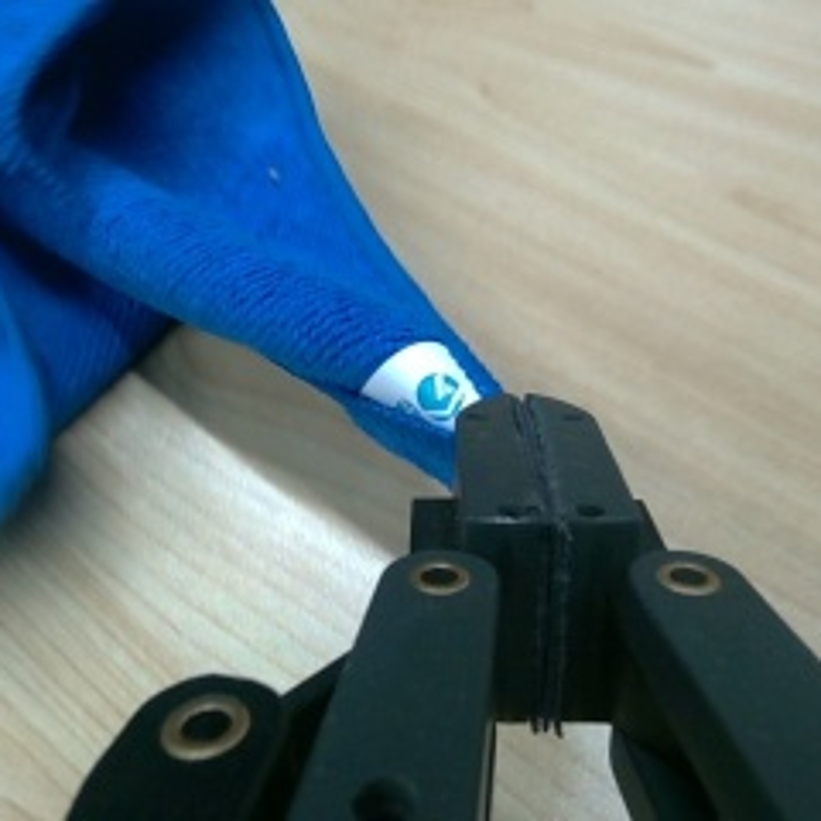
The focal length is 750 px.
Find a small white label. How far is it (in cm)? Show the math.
Pixel: (415, 384)
Edge pixels: (403, 410), (454, 359)
Size in the image = √((454 − 403)² + (410 − 359)²) = 72 px
Real size ≈ 1.2 cm
Distance from the camera = focal length × real size / size in the image = 750 × 1.2 / 72 = 12.5 cm
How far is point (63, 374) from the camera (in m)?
0.175
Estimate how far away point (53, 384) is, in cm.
17.4
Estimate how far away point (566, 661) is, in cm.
7.8
